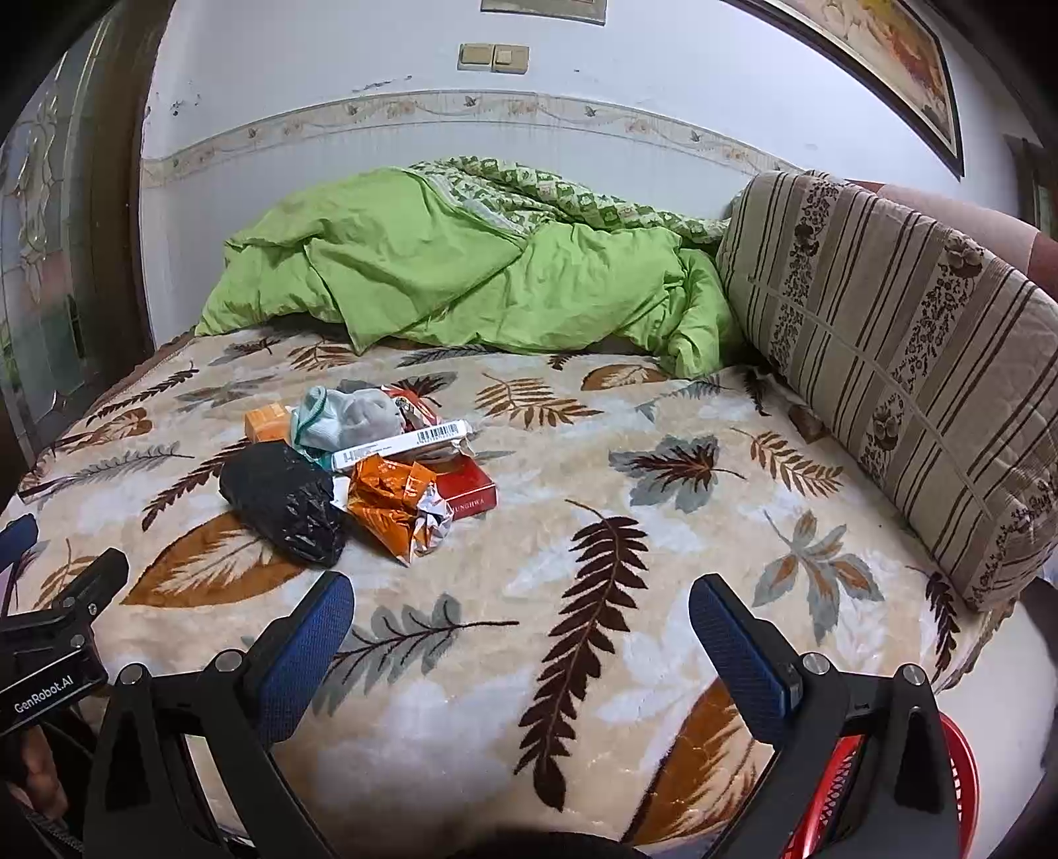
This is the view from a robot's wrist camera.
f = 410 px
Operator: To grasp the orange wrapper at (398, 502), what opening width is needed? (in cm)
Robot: 5.9 cm
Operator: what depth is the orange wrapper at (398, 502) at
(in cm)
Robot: 26.0 cm
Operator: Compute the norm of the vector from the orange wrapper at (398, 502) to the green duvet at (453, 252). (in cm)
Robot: 53.0 cm
